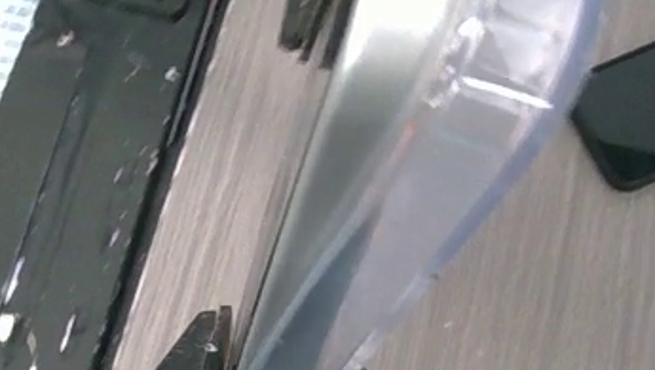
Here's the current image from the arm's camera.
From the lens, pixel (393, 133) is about 7.3 cm away.
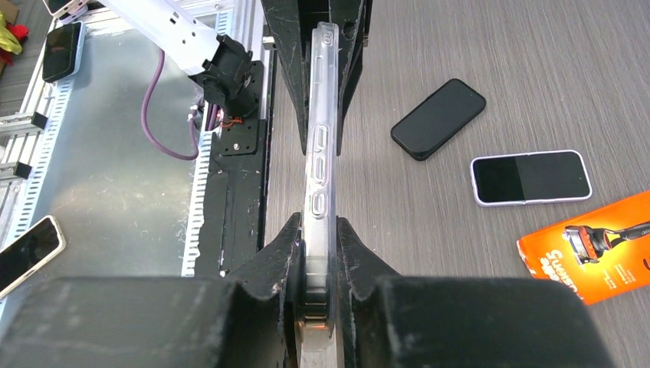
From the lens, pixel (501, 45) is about 56.4 cm away.
